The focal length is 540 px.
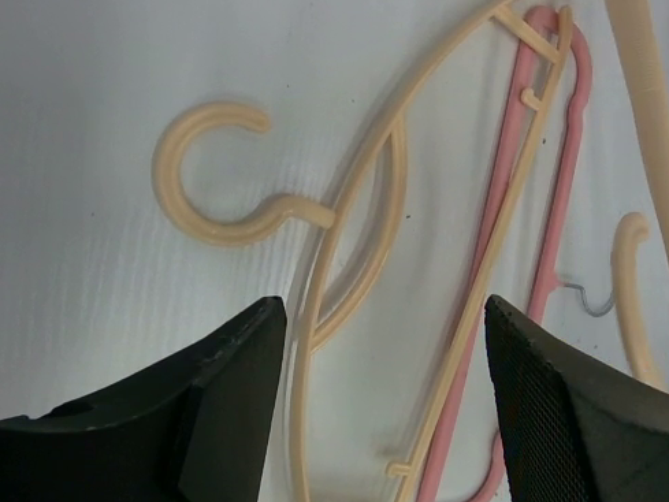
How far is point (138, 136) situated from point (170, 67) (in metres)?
0.033

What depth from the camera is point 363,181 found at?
0.285 metres

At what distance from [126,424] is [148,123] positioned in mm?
190

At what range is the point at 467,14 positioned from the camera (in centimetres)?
30.0

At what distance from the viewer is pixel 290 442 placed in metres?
0.288

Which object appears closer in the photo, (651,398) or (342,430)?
(651,398)

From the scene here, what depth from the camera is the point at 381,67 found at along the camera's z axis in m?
0.280

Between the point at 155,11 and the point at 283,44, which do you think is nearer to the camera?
the point at 155,11

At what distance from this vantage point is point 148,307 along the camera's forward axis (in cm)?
24.5

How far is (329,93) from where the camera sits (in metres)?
0.269

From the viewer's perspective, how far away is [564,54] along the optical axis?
0.330 metres

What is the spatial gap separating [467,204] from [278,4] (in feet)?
0.509

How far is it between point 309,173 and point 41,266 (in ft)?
0.408

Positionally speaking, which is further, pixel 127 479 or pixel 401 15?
pixel 401 15

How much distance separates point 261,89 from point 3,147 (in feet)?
0.353

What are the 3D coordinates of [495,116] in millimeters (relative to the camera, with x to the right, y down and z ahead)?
(100, -83, 321)

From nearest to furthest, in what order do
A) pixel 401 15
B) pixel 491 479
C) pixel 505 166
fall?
1. pixel 401 15
2. pixel 505 166
3. pixel 491 479

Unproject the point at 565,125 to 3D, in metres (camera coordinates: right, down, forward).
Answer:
(0.158, -0.086, 0.351)

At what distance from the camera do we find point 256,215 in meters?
0.262

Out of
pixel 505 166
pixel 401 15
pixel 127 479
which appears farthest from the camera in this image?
pixel 505 166

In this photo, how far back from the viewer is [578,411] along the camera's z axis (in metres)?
0.075

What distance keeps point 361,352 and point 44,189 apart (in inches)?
6.85

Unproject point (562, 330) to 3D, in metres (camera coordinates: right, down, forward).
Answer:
(0.167, 0.058, 0.380)
